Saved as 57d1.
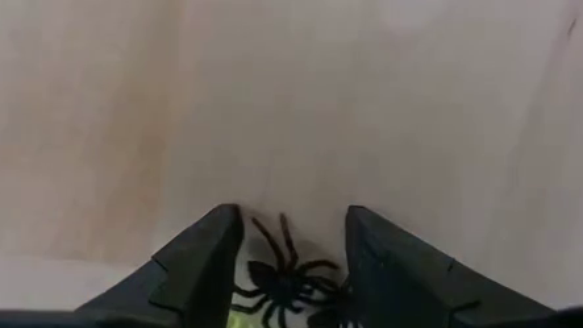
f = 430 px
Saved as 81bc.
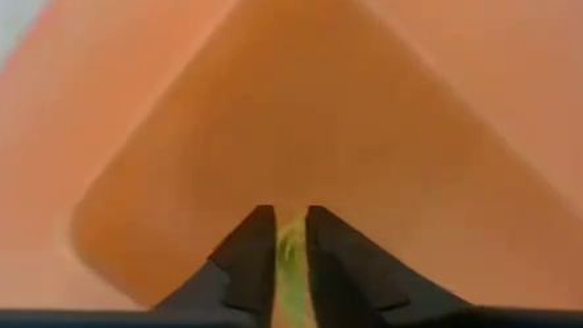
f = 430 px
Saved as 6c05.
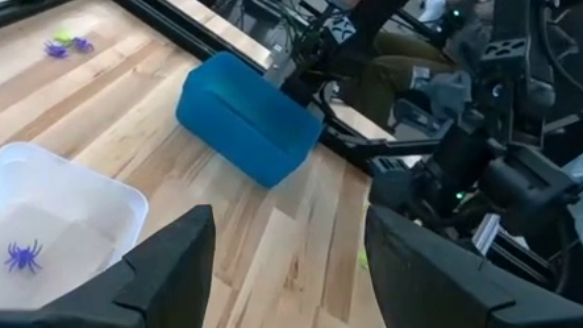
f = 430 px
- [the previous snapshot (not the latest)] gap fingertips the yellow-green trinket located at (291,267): 0.022m.
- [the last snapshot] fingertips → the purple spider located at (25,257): 0.324m.
